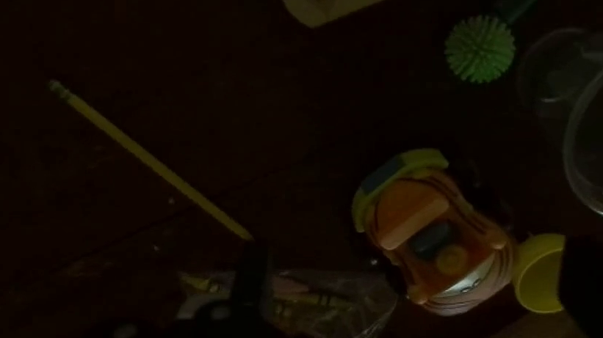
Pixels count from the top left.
Which is farther out, the green spiky ball @ (480,50) or the yellow cup @ (537,273)? -> yellow cup
Confirm or deny: the green spiky ball @ (480,50) is wider than 0.018 m. Return a boolean. -> True
What is the true 3D distance from the pencil @ (152,164) to the green spiky ball @ (480,50) in meters? Just the number. -> 0.215
Depth to the pencil @ (152,164), please. Answer in meters. Just the number. -> 0.349
